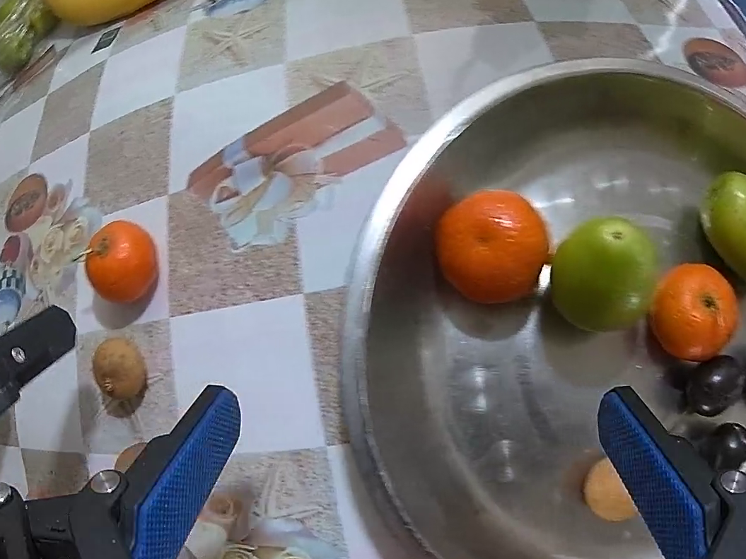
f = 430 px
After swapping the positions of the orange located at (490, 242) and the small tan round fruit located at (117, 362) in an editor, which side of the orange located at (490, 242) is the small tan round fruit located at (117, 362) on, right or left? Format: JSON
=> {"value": "right"}
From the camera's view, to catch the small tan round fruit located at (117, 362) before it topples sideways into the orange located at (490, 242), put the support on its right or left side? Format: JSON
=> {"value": "right"}
